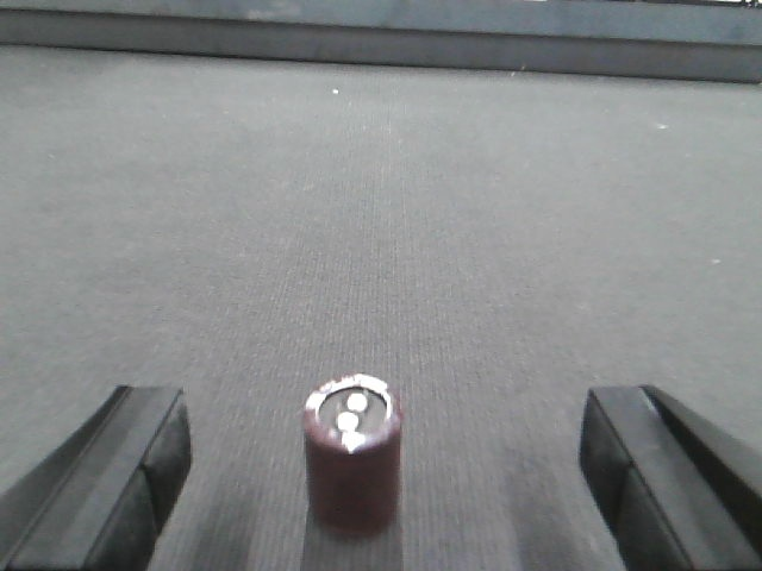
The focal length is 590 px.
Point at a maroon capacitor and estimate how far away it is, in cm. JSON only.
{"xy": [353, 415], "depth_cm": 14.5}
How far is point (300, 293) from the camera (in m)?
0.279
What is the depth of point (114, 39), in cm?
63.1
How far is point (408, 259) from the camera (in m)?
0.313
